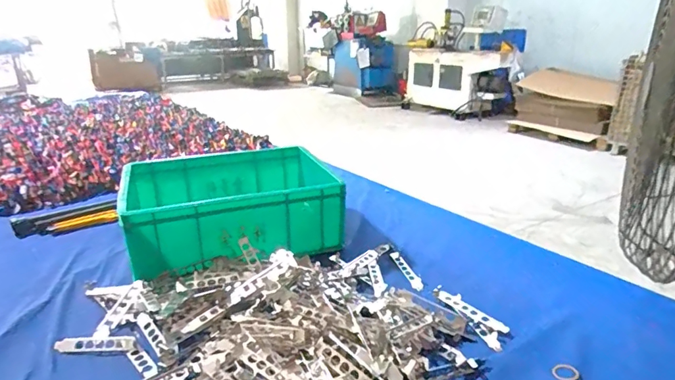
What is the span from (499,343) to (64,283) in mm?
740

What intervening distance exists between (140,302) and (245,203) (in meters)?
0.233

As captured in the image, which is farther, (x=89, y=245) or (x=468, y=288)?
(x=89, y=245)

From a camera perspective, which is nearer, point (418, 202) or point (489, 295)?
point (489, 295)

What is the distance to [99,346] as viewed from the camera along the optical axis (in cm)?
62.9

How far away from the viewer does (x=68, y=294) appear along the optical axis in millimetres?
759

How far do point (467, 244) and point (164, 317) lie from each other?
0.601 meters

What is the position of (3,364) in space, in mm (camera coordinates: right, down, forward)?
(-453, 237, 600)

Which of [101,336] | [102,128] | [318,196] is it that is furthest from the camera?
[102,128]

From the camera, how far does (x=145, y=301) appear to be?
71.6cm

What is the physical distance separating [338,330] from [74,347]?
14.79 inches

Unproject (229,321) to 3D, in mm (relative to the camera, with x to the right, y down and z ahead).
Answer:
(-159, 193, 650)

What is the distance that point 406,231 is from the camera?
100.2cm

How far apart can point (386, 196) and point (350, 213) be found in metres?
0.167

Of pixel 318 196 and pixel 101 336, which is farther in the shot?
pixel 318 196

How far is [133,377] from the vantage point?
56.8cm

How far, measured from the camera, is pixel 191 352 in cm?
60.3

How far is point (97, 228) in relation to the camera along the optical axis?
1015 millimetres

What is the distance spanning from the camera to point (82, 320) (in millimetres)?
691

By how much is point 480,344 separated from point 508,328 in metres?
0.052

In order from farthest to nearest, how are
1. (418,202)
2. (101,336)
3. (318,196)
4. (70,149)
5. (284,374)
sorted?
(70,149), (418,202), (318,196), (101,336), (284,374)

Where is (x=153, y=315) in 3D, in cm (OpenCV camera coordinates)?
(-27.5, 18.7, 66.0)

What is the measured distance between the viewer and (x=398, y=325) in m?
0.622
